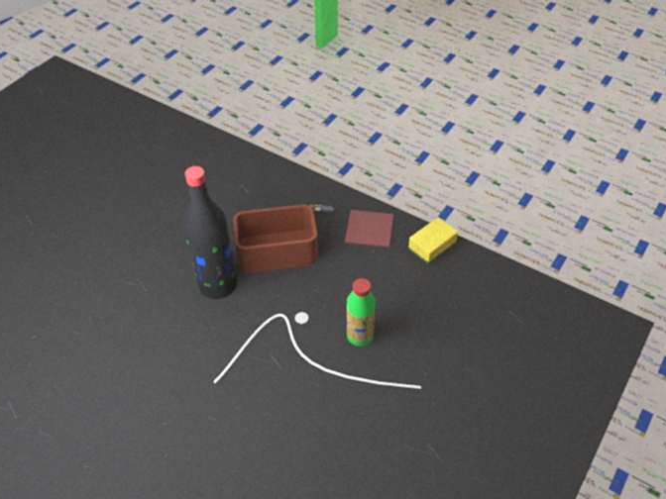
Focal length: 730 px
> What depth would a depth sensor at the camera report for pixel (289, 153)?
The camera is 2.93 m from pixel (289, 153).
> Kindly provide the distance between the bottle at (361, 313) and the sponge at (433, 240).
About 0.28 m, straight-line.
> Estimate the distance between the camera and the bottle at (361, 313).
I'd estimate 1.27 m.
